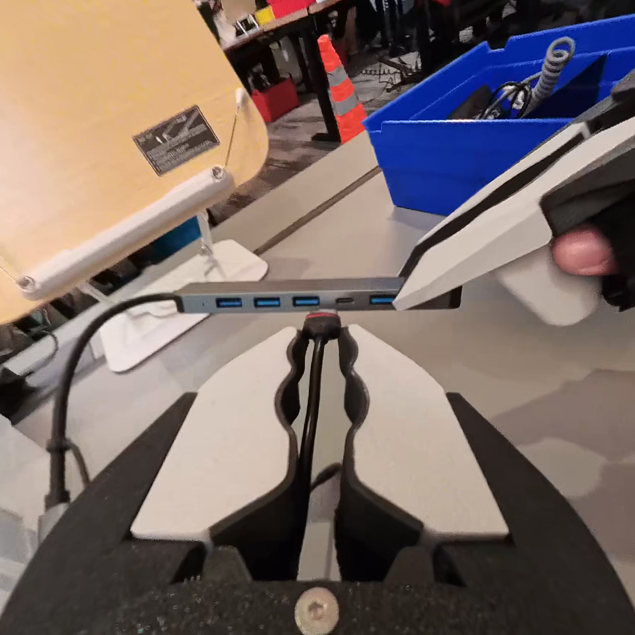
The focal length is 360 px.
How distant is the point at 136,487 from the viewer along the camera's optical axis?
0.220 feet

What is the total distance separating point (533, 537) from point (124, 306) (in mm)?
262

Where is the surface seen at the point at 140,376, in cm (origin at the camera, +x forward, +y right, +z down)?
(39.8, -19.5, 6.9)

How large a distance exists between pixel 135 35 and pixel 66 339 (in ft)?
1.26

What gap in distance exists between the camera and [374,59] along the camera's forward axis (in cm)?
461.1

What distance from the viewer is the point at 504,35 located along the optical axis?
3233mm

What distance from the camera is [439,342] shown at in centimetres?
28.8

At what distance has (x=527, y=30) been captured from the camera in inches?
114.64

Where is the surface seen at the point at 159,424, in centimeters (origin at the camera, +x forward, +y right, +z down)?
(8.2, -3.7, 2.6)

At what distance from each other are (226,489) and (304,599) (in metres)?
0.03

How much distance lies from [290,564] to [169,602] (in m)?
0.18

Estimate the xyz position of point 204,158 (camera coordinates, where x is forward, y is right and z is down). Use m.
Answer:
(0.380, -0.110, -0.150)

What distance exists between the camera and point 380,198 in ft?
1.67

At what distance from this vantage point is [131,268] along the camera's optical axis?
2.09 meters

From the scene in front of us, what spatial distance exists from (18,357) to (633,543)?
2.305 ft

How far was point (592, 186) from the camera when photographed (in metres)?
0.12

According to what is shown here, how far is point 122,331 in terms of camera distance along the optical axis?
476 mm
